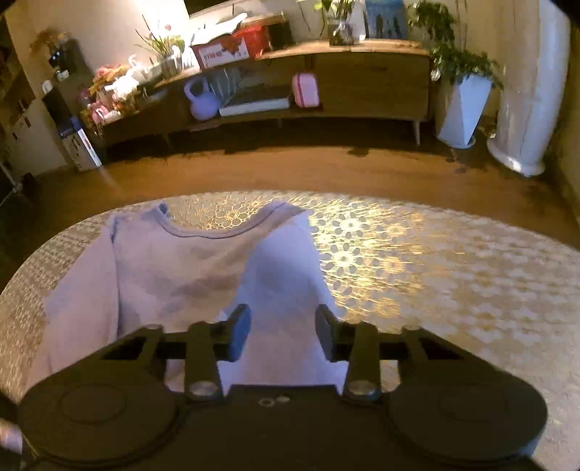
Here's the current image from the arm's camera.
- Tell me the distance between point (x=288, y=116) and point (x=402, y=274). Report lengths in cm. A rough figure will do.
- 118 cm.
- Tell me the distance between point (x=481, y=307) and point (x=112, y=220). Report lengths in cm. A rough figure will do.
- 49 cm.
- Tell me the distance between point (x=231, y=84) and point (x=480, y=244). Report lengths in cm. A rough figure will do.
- 152 cm.
